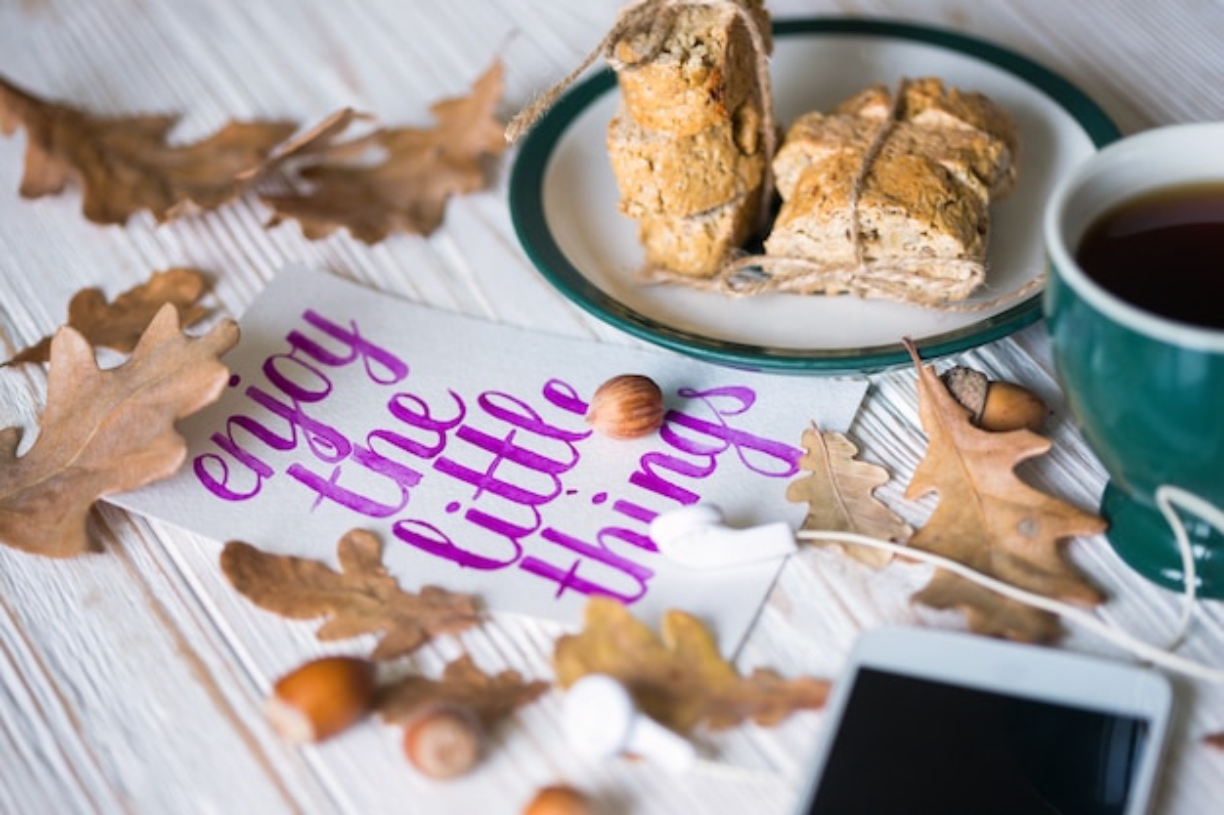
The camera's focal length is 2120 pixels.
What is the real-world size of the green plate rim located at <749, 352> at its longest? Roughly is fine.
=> Roughly 17 centimetres.
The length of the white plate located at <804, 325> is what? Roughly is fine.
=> That's around 18 centimetres.
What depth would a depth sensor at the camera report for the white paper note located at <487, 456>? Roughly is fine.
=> It's 57 centimetres away.
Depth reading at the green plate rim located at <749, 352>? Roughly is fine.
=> The camera is 56 centimetres from the green plate rim located at <749, 352>.
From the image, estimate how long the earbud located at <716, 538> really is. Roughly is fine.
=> It's about 4 centimetres long.
